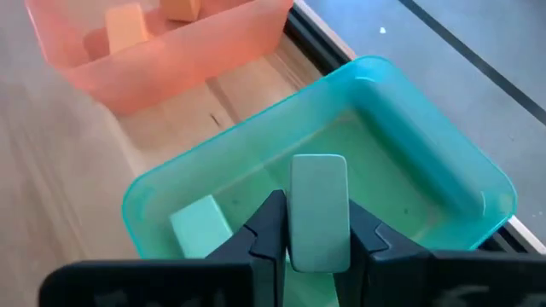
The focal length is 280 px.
Suppose the orange block near column 125, row 24 and the pale teal-green block near column 319, row 190 swapped positions. From the camera's view, which side of the orange block near column 125, row 24 would the pale teal-green block near column 319, row 190 sit on, left or right? Return JSON.
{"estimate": "left"}
Scanning sideways across the image, starting from which edge, right or left, would the orange block near column 125, row 24 turn up sooner? Return JSON.
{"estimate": "left"}
Of the left or right border of the picture, which does the orange bin near column 130, row 78 sit nearer to? Return JSON.
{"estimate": "left"}
With pixel rows counted downward from the top edge, which has the larger row number, the orange block near column 125, row 24 or the pale teal-green block near column 319, row 190? Return JSON.
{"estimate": "the pale teal-green block"}
Suppose the image is mirrored across its horizontal midline. Is the orange bin near column 130, row 78 then right or left of centre? Return JSON.
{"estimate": "left"}
